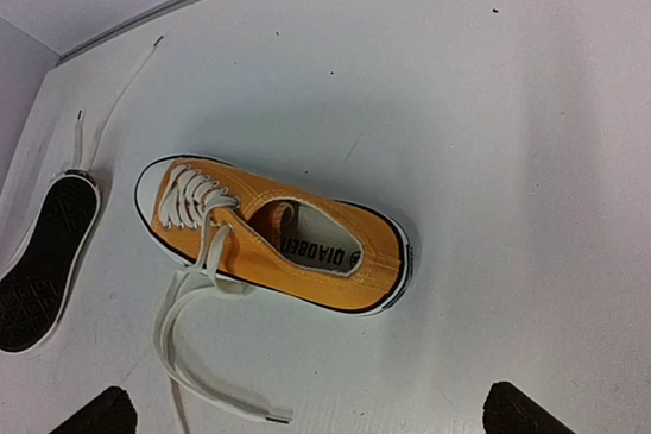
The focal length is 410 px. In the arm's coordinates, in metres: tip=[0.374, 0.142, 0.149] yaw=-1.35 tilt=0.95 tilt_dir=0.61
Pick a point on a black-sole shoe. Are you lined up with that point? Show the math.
Black-sole shoe: pixel (29, 296)
Going straight down, the gripper lands at: (432, 379)
Gap right in the image ≈ -0.420 m
Gap up in the image ≈ 0.061 m
Image right, in the arm's axes = (cos(yaw), sin(yaw)) = (cos(-1.35), sin(-1.35)) = (0.219, -0.976)
Image up, in the arm's axes = (-sin(yaw), cos(yaw)) = (0.976, 0.219)
Move = gap right × image right + gap up × image up = -0.420 × (0.219, -0.976) + 0.061 × (0.976, 0.219) = (-0.032, 0.423) m
New position = tip + move = (0.374, 0.142) + (-0.032, 0.423) = (0.342, 0.565) m
Length of the move = √((-0.032)² + 0.423²) = 0.424 m
Lined up (within 0.02 m)? 0.424 ≥ 0.02, so no
